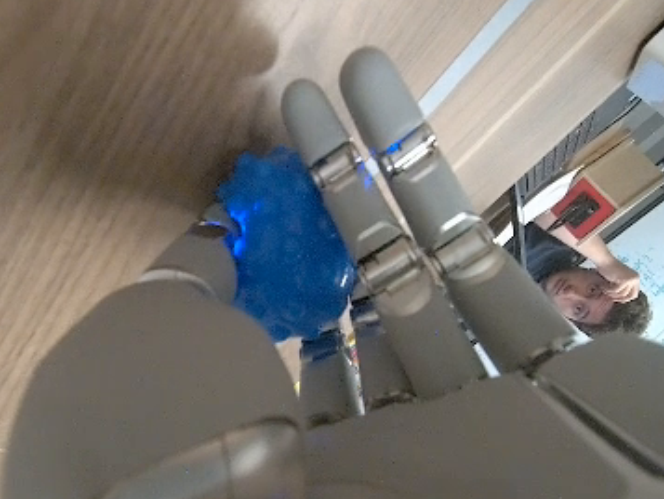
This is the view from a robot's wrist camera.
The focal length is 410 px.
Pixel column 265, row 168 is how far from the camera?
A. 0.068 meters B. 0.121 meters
B

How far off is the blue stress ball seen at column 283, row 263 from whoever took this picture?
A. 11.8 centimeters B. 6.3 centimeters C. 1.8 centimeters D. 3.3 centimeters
A

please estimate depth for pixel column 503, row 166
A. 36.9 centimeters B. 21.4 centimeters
A

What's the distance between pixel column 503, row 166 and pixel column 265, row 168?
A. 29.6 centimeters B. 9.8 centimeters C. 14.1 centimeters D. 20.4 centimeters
A

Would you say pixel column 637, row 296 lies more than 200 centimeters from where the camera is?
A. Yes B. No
B

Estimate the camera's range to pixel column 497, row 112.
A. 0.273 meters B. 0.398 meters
A

